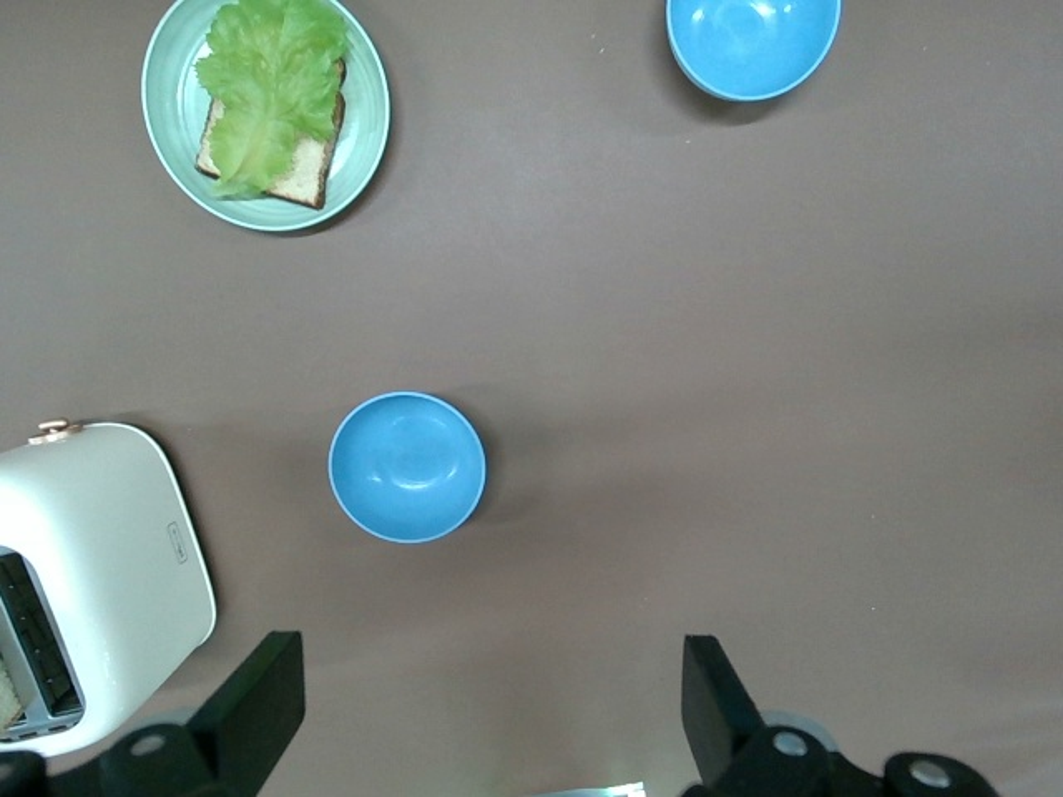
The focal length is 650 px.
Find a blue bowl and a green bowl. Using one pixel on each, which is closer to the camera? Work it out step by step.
Blue bowl: at (407, 465), depth ≈ 59.9 cm
Green bowl: at (175, 100), depth ≈ 53.9 cm
Comparison: 53.9 < 59.9
Answer: green bowl
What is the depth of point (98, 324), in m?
0.582
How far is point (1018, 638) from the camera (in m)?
0.657
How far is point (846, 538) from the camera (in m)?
0.633
